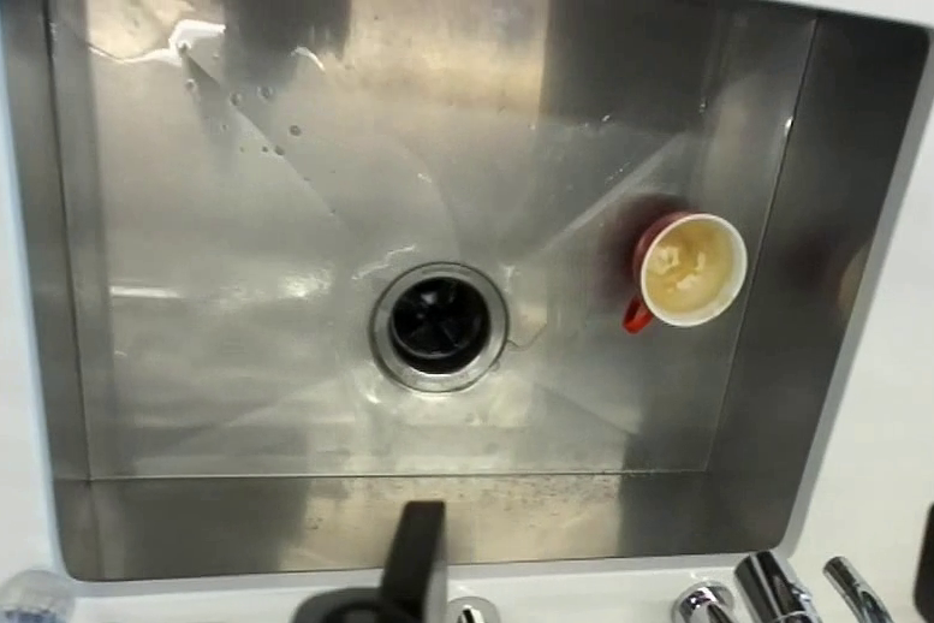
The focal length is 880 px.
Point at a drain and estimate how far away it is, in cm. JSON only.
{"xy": [441, 314], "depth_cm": 74.4}
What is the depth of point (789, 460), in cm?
73.9
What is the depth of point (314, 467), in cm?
77.2
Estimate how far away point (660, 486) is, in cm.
85.3
